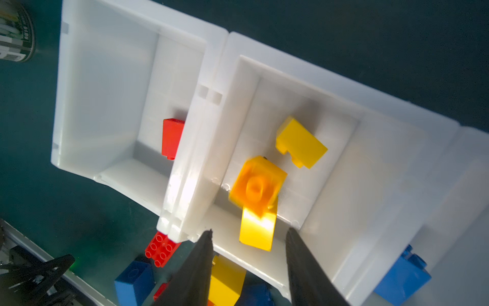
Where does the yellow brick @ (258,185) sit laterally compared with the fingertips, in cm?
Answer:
1.3 right
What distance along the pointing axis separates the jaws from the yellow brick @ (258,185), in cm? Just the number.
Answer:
5.5
